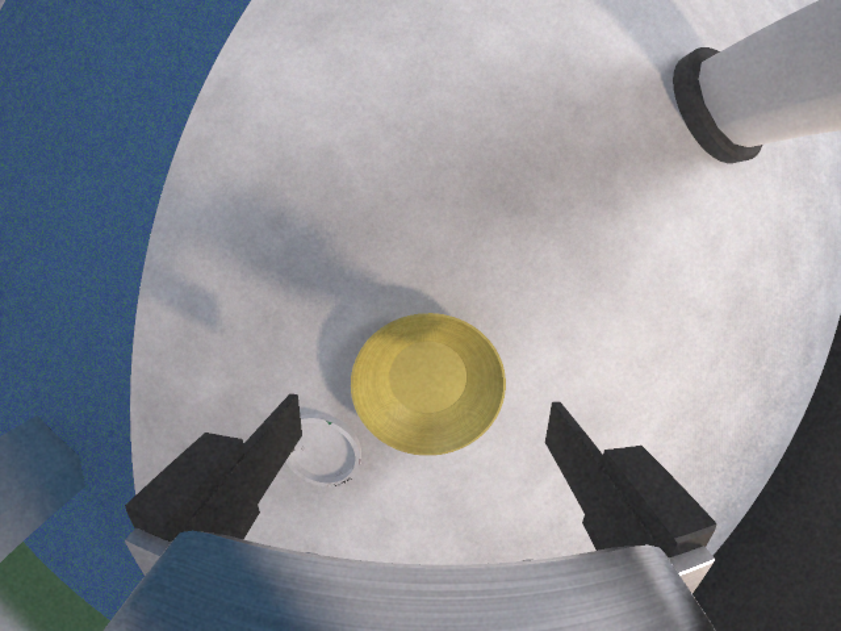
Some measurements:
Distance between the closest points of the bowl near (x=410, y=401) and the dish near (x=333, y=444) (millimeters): 25
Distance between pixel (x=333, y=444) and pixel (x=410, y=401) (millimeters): 63
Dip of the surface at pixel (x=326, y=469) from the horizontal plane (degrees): 2
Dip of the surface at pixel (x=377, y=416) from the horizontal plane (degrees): 45
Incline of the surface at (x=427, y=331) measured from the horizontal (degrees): 42
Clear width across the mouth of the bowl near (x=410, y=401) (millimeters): 81
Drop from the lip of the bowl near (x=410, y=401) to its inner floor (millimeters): 18
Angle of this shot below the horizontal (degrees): 79
